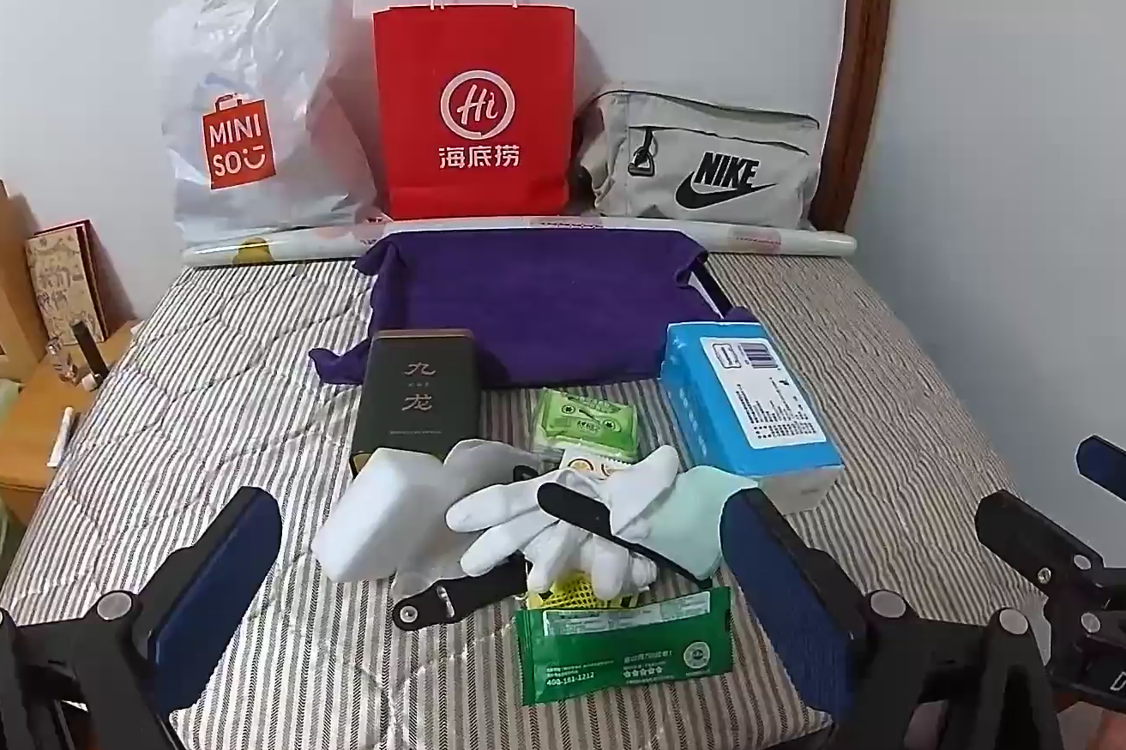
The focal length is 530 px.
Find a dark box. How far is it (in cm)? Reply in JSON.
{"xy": [418, 402], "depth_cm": 32.7}
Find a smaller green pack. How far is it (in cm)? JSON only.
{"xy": [599, 425], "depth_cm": 36.0}
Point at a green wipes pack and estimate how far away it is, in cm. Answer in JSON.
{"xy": [575, 653], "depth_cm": 24.4}
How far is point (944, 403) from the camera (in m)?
0.41
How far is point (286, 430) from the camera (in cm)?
38.8
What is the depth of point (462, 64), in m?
0.53
